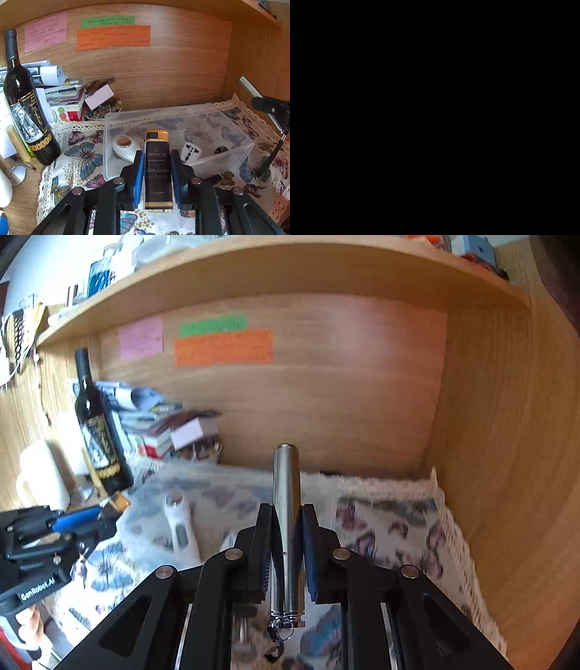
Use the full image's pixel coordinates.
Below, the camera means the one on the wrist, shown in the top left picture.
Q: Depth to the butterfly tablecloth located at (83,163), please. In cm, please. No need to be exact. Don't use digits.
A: Twenty-five centimetres
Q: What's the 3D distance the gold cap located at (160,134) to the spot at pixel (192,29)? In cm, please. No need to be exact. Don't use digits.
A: Thirty-nine centimetres
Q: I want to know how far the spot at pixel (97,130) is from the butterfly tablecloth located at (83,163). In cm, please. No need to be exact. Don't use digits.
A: Ten centimetres
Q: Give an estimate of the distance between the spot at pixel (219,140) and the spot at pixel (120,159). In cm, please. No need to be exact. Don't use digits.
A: Twenty-four centimetres
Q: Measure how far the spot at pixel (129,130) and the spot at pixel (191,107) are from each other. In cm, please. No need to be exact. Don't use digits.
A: Twenty-one centimetres
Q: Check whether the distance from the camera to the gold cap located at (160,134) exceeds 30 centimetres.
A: Nope
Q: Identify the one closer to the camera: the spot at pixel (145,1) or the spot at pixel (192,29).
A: The spot at pixel (145,1)
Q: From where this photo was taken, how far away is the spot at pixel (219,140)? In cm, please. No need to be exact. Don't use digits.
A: Thirty-one centimetres
